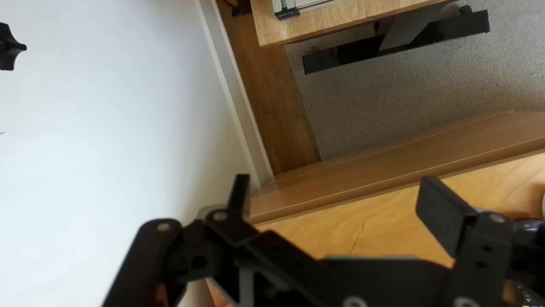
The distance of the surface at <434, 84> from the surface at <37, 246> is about 1246 mm.
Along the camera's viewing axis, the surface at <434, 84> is 1171 mm out.
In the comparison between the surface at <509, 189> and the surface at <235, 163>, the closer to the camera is the surface at <509, 189>.
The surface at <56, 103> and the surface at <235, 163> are 594 mm apart.
